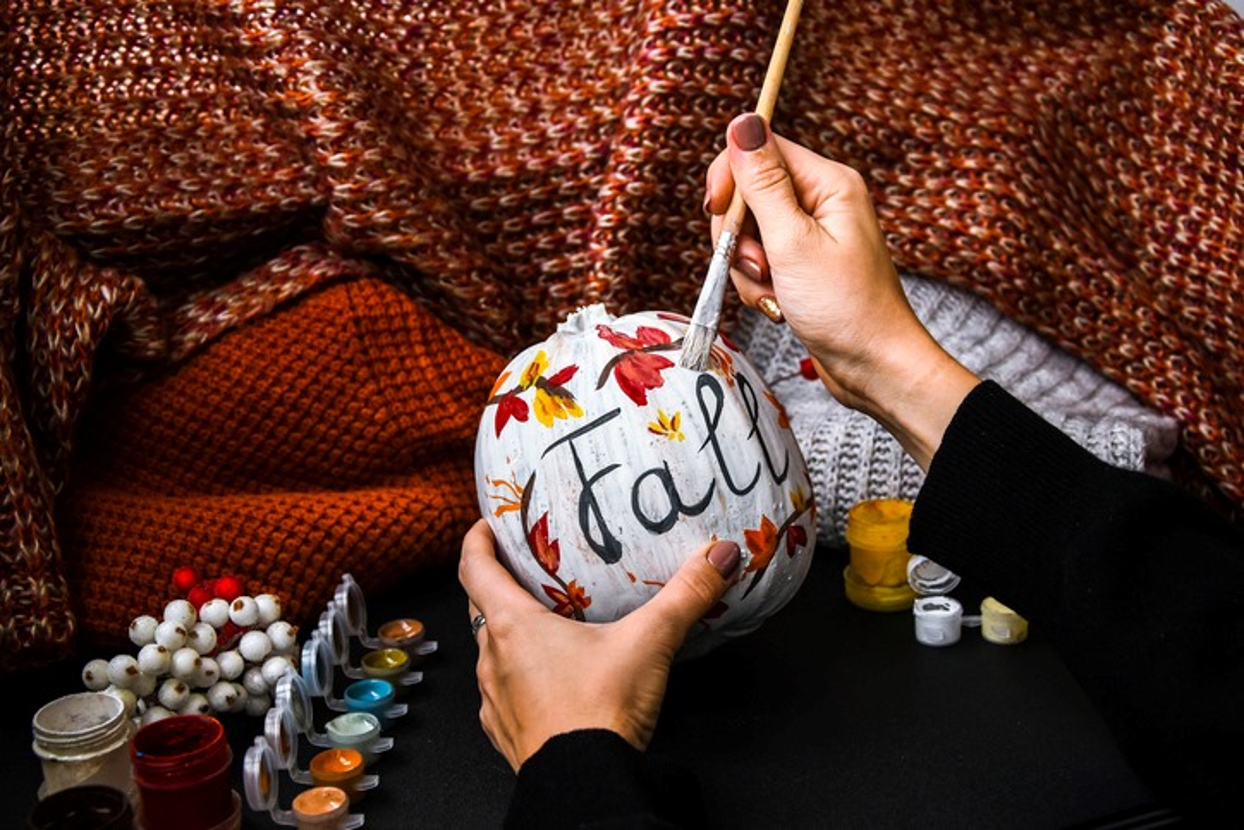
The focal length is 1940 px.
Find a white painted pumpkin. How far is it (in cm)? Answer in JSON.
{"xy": [640, 471], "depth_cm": 82.8}
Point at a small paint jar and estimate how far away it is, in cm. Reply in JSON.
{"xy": [878, 555], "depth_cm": 98.3}
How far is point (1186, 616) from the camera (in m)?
0.778
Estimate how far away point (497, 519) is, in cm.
86.2
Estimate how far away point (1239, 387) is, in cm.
108.3
